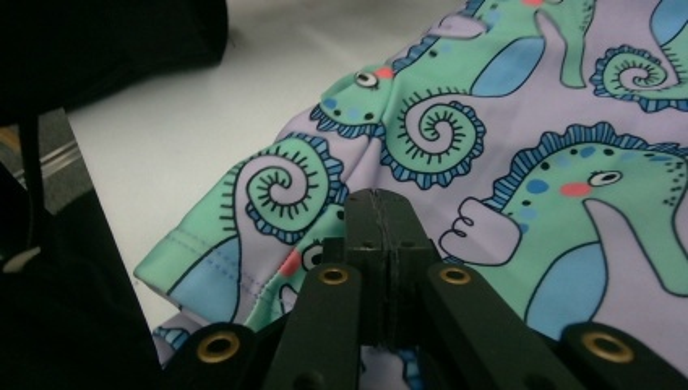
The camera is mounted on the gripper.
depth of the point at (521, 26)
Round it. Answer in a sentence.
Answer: The depth of the point at (521, 26) is 16 centimetres.
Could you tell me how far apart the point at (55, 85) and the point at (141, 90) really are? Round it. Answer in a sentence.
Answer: Taking depth into account, the point at (55, 85) and the point at (141, 90) are 5 centimetres apart.
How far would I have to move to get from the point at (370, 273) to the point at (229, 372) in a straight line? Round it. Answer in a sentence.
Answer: The distance separating the point at (370, 273) and the point at (229, 372) is roughly 4 centimetres.
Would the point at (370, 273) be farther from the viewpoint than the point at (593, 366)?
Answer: Yes
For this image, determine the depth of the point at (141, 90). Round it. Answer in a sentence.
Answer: The depth of the point at (141, 90) is 19 centimetres.
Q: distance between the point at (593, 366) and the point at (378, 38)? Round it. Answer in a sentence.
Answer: A straight line from the point at (593, 366) to the point at (378, 38) would be 18 centimetres long.
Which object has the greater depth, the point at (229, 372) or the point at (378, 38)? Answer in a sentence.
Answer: Between the point at (229, 372) and the point at (378, 38), the more distant from the lens is the point at (378, 38).
